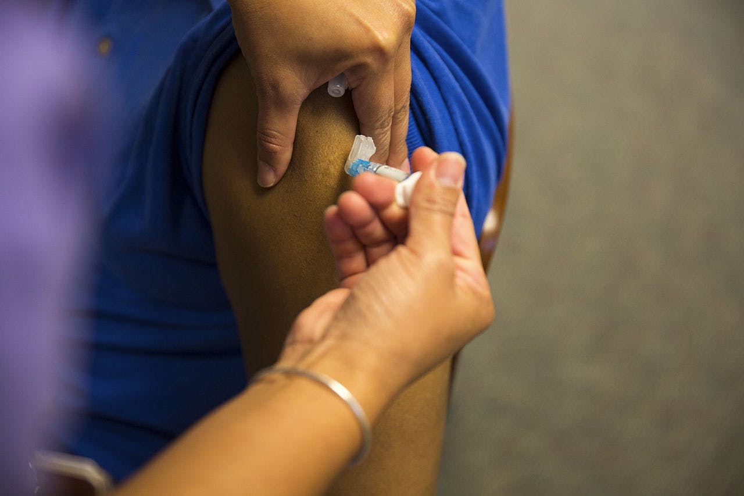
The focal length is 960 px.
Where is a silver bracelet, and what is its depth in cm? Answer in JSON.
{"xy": [340, 394], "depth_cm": 48.1}
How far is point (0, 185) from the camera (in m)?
0.712
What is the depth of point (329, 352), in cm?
50.2
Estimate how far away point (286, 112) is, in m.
0.590
